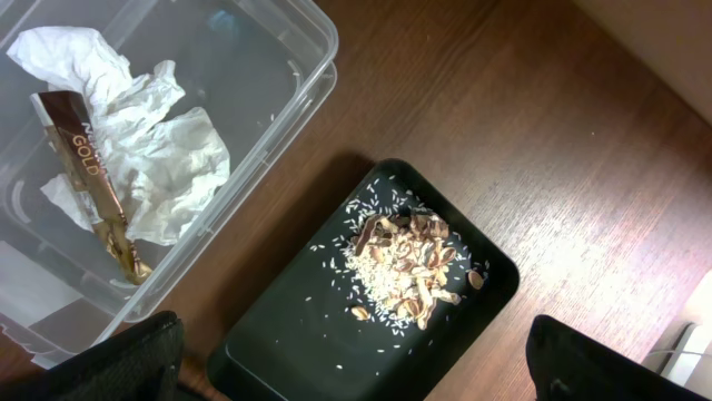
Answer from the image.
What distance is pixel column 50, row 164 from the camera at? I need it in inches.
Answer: 13.2 inches
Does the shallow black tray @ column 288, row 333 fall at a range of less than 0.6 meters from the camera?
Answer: yes
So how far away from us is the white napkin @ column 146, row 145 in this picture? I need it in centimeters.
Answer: 32.3 centimeters
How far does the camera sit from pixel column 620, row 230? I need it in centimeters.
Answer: 40.5 centimeters
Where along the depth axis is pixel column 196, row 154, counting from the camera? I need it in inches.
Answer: 12.7 inches
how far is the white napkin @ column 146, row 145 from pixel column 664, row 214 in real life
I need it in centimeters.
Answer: 55.5 centimeters
